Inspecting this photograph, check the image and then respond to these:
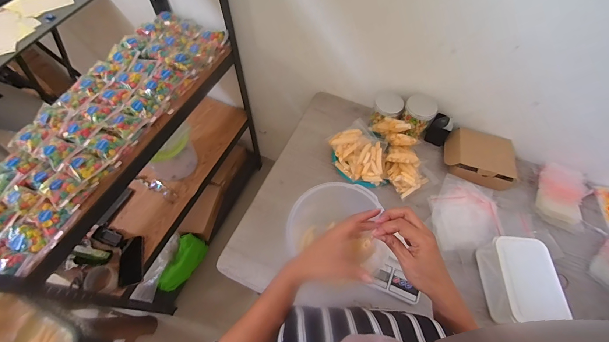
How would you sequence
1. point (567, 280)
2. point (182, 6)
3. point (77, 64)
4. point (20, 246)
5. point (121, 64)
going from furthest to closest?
point (77, 64), point (182, 6), point (121, 64), point (567, 280), point (20, 246)

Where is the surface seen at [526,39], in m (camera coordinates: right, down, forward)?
(0.522, -0.310, 0.658)

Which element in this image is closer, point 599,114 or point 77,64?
point 599,114

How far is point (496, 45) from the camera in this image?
73.6cm

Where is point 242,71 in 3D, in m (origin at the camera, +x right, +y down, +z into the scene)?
(-0.251, -0.403, 1.130)

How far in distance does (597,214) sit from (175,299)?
5.277ft

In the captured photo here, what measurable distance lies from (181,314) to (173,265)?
0.308m

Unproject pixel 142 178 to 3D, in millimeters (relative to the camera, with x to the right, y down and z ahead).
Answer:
(-666, 29, 1148)

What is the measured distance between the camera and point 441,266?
0.385 metres

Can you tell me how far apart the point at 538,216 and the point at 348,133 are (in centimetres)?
59.0

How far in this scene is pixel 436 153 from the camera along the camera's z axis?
0.883m

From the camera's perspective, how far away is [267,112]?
1.301m

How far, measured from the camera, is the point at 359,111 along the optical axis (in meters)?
0.975

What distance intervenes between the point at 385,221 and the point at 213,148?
0.919 metres

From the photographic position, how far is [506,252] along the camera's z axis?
2.107ft

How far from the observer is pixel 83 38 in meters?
1.383

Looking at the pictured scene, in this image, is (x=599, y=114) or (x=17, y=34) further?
(x=17, y=34)

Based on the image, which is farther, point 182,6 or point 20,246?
point 182,6

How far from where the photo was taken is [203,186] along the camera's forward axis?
3.832 ft

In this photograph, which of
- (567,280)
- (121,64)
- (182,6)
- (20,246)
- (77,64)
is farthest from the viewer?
(77,64)

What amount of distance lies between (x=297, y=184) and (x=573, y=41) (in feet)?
2.296

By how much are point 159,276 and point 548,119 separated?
1519 mm

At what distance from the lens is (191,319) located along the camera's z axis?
1.396m
